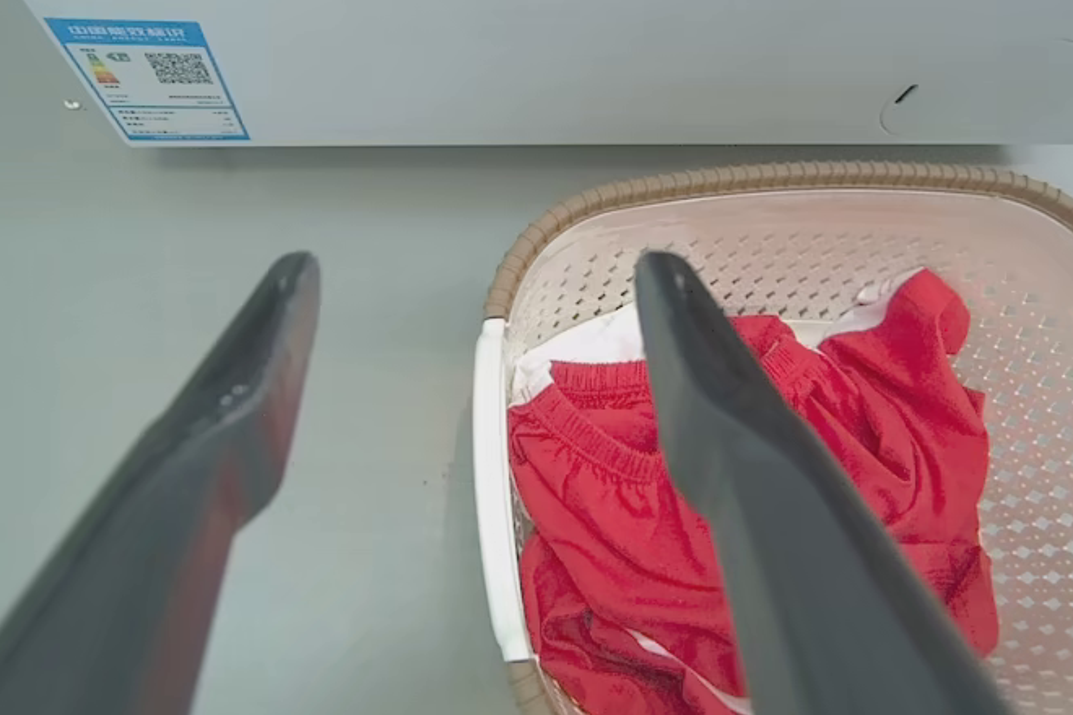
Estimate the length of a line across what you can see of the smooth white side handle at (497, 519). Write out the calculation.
Real size ≈ 11.7 cm
Edges: (482, 324), (509, 659)
Size in pixels = sqrt((509 - 482)^2 + (659 - 324)^2) = 336 px
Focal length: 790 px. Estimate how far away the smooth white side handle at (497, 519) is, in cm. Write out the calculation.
Distance from the camera = focal length * real size / size in pixels = 790 * 11.7 / 336 = 27.5 cm
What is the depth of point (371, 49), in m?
0.389
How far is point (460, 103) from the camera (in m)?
0.433
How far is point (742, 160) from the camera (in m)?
0.493
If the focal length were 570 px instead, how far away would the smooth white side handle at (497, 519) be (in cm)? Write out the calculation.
Distance from the camera = focal length * real size / size in pixels = 570 * 11.7 / 336 = 19.8 cm
